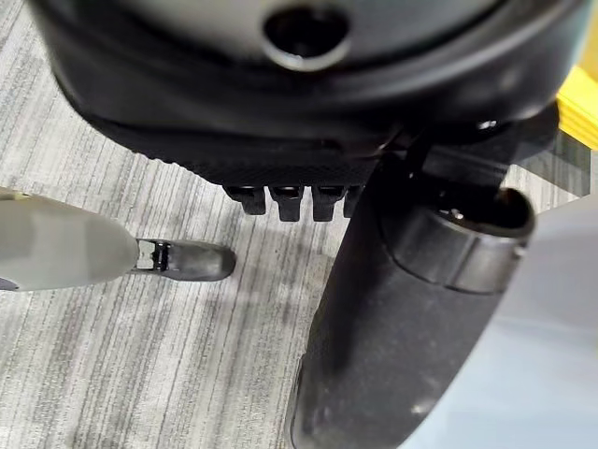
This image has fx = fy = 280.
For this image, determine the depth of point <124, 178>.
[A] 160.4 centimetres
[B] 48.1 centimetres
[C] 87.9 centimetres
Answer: [B]
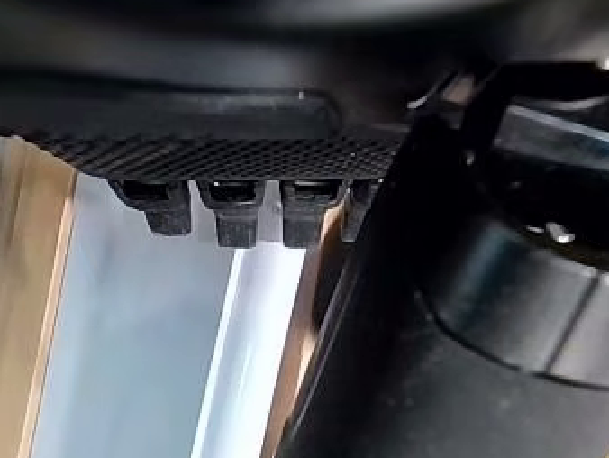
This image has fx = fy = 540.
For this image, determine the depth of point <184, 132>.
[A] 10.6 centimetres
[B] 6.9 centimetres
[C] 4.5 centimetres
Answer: [B]
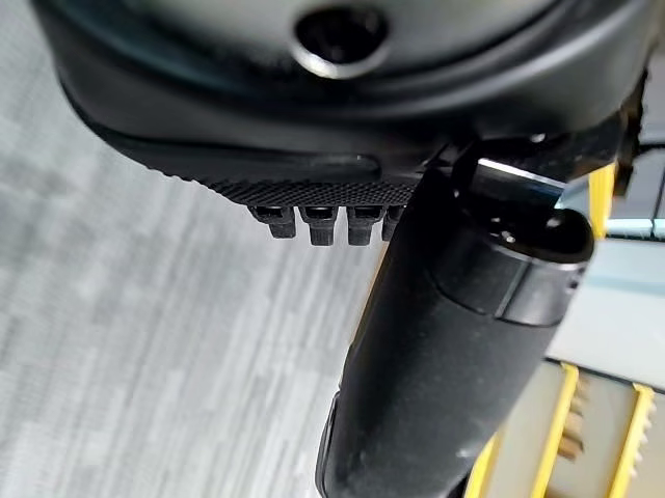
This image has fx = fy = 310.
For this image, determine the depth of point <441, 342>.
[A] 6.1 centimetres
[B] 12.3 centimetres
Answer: [A]
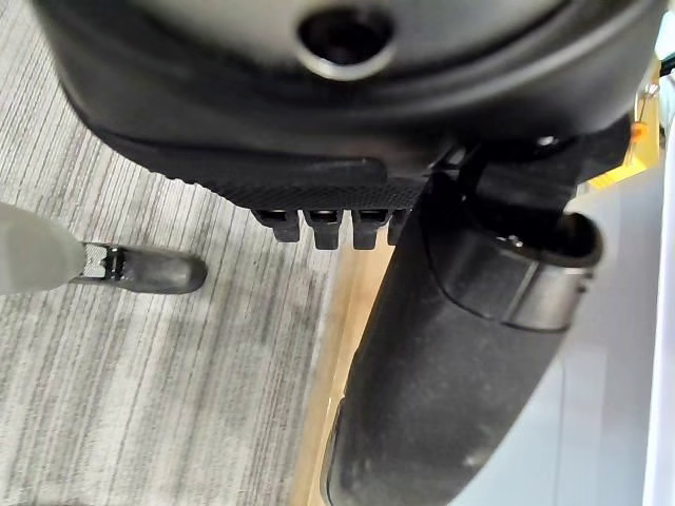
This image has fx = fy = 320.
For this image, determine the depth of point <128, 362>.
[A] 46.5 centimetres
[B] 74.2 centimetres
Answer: [A]
